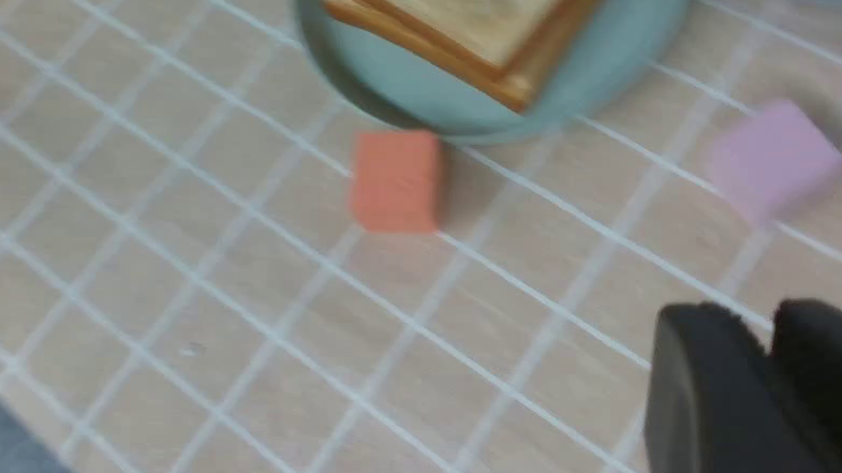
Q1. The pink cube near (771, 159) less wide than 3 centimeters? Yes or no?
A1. no

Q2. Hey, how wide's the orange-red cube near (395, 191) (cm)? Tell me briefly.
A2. Edge to edge, the orange-red cube near (395, 191) spans 3.6 centimeters.

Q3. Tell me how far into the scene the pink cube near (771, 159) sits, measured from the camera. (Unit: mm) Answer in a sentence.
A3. From the lens, the pink cube near (771, 159) is about 379 millimeters away.

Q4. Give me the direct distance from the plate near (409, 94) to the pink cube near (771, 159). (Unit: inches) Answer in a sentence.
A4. The vector from the plate near (409, 94) to the pink cube near (771, 159) has a length of 6.4 inches.

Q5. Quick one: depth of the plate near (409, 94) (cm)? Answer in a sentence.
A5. In this image, the depth of the plate near (409, 94) is roughly 46.1 centimeters.

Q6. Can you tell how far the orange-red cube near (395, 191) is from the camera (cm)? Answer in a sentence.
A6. The estimated depth of the orange-red cube near (395, 191) from the camera is 40.8 centimeters.

